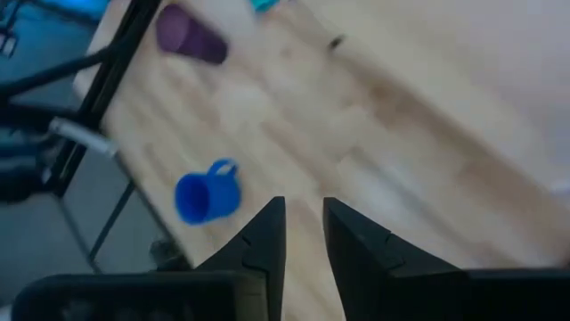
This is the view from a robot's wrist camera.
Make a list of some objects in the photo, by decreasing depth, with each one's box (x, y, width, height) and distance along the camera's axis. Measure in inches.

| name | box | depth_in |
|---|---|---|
| blue mug | [175, 159, 65, 66] | 21.1 |
| purple cup | [156, 4, 72, 60] | 18.5 |

